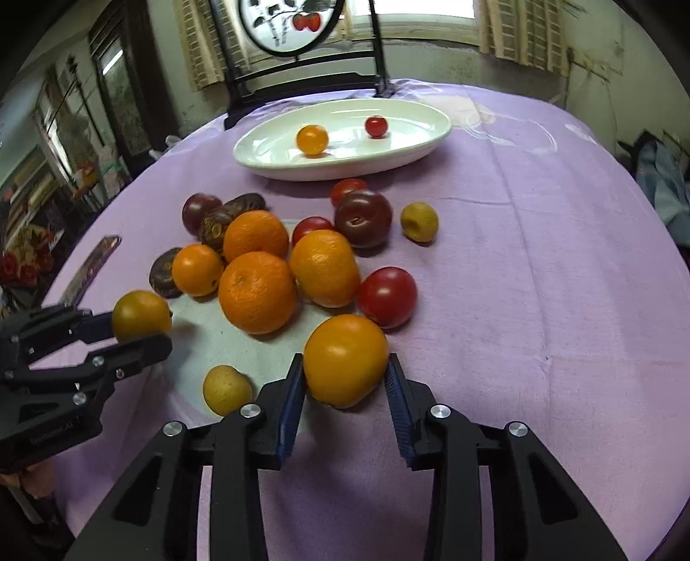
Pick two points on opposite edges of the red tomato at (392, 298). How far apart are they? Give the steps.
Physical size ≈ 3.0 cm
Endpoints: (365, 278), (413, 314)
Size in pixels = sqrt((413 - 365)^2 + (314 - 278)^2) = 60 px
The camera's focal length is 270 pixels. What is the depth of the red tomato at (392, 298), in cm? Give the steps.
Depth = focal length * physical size / size in pixels = 270 * 3.0 / 60 = 13.5 cm
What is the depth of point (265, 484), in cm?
9.8
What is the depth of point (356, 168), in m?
0.197
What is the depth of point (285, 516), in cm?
8.8
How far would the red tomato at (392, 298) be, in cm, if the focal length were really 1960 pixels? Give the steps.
Depth = focal length * physical size / size in pixels = 1960 * 3.0 / 60 = 98.0 cm
